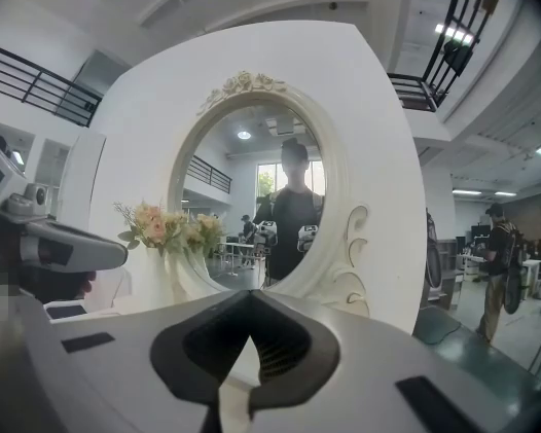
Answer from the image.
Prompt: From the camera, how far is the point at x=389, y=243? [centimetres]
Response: Approximately 30.0 centimetres

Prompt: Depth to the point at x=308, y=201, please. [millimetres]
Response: Approximately 355 millimetres

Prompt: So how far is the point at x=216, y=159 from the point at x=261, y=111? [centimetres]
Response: Approximately 20.9 centimetres

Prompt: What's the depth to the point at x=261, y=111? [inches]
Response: Approximately 16.6 inches

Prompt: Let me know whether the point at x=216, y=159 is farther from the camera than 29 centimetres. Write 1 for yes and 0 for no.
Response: 1

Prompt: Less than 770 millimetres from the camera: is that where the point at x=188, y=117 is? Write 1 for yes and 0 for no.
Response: 1

